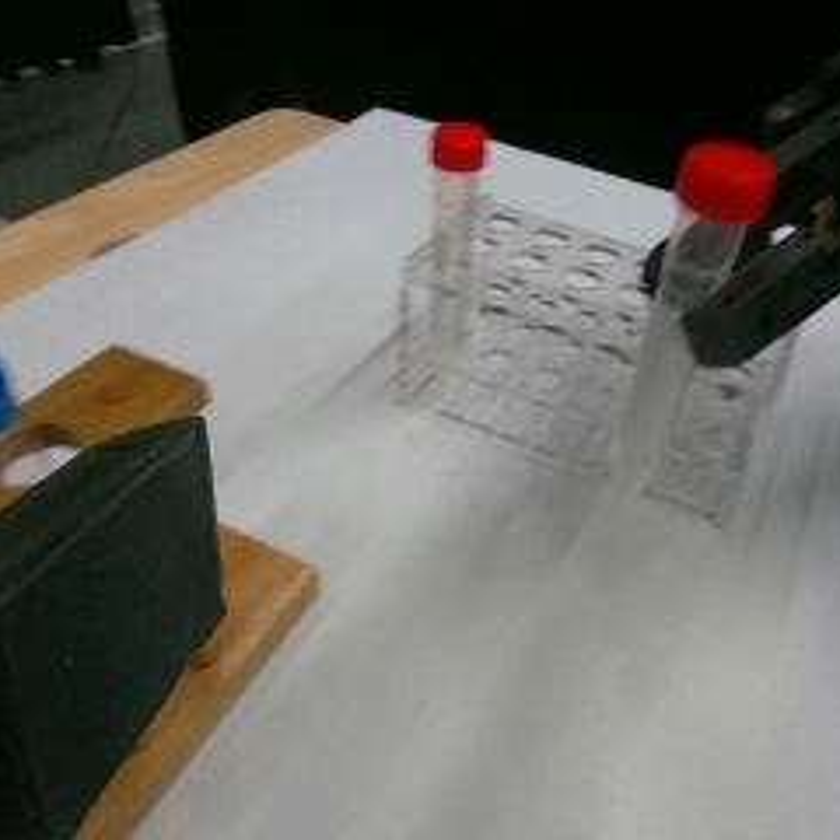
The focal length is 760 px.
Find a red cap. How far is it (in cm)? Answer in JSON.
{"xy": [729, 169], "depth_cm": 17.2}
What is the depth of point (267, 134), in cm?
59.8
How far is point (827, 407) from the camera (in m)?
0.382
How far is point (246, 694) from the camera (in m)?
0.240
